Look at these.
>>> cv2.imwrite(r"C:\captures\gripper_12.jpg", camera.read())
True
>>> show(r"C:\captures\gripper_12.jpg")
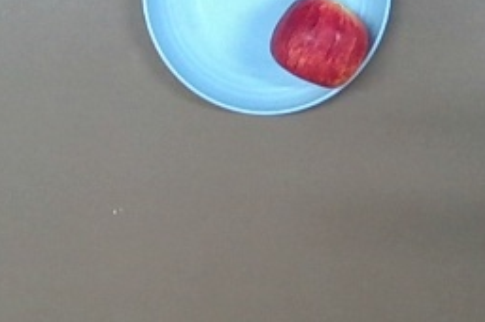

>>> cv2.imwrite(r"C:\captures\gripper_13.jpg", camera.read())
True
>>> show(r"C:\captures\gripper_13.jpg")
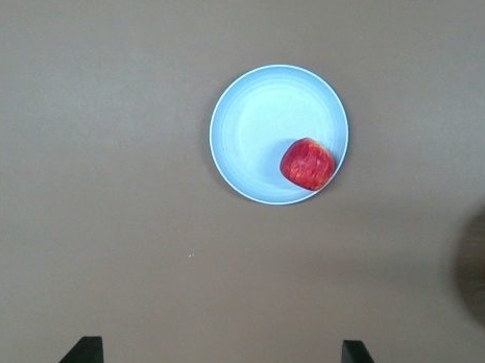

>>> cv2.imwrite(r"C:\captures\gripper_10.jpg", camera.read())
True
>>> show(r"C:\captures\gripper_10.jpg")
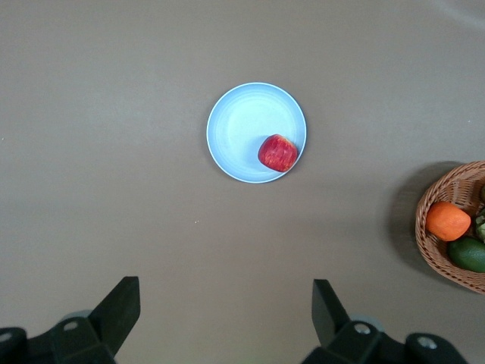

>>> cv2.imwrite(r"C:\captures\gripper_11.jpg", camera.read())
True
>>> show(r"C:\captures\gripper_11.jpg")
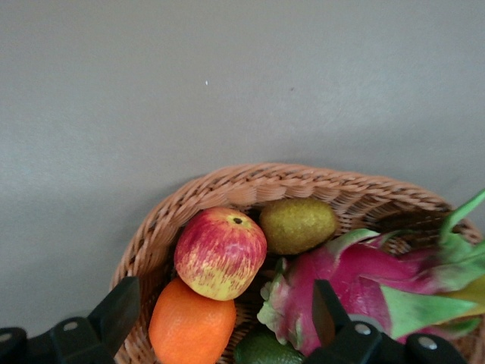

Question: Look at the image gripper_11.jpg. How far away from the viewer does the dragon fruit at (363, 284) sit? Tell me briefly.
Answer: Depth: 21.0 centimetres.

